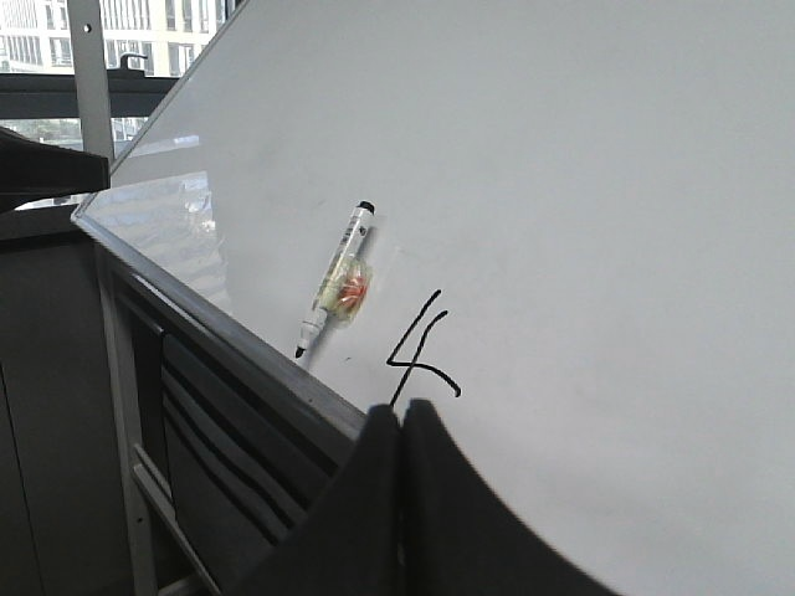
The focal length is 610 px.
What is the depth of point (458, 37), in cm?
54.2
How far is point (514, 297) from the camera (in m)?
0.380
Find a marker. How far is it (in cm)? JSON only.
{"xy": [313, 323], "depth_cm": 43.9}
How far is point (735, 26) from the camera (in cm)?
38.0
